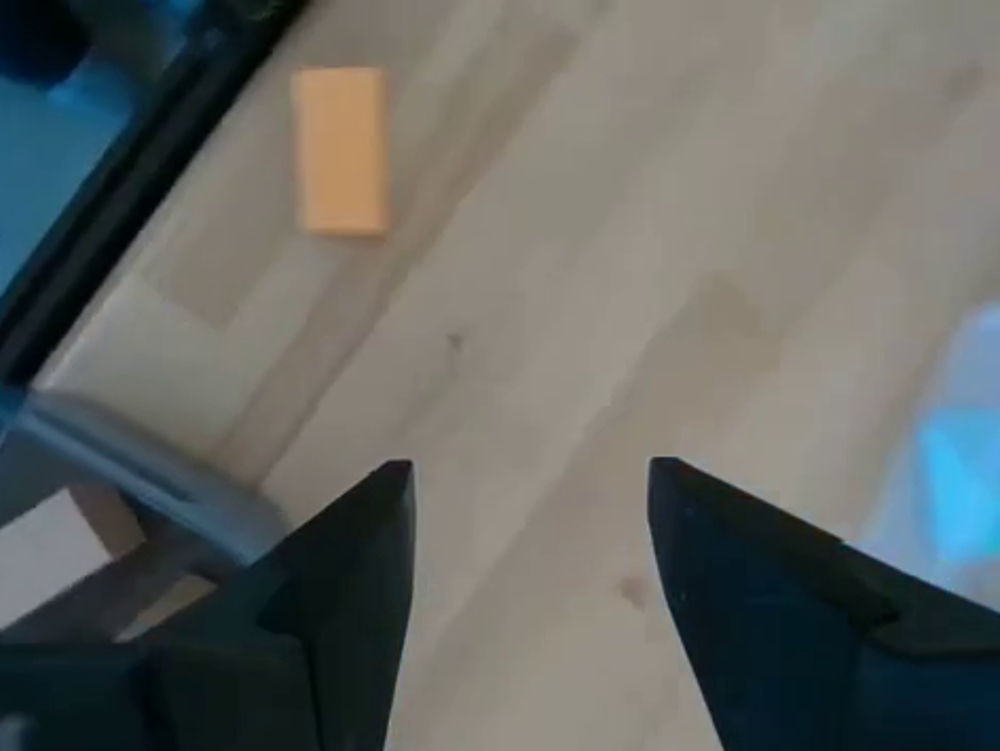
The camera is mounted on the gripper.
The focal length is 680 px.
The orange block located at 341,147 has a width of 0.035 metres.
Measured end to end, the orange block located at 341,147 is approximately 0.065 metres.
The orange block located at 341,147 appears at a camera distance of 0.264 metres.
